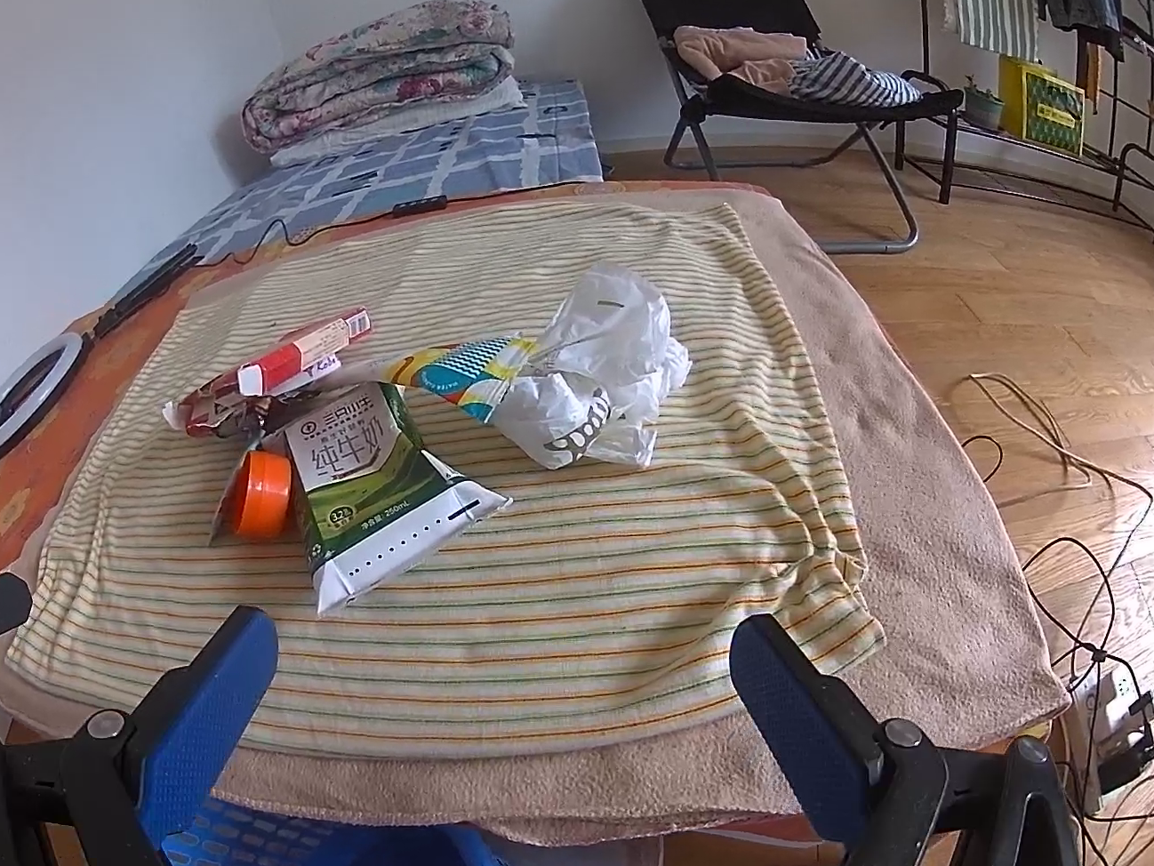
Does the width of the white plastic bag at pixel <606, 361> exceed 14 centimeters?
A. No
B. Yes
-> A. No
Estimate how far from the lens the white plastic bag at pixel <606, 361> is.
A. 25.7 centimeters
B. 13.1 centimeters
-> A. 25.7 centimeters
distance from the striped cloth at pixel <581, 618> to the white plastic bag at pixel <606, 361>?
A. 26.2 centimeters
B. 12.0 centimeters
-> B. 12.0 centimeters
So how far away from us is the striped cloth at pixel <581, 618> in this picture?
A. 11.0 centimeters
B. 44.7 centimeters
C. 22.1 centimeters
-> C. 22.1 centimeters
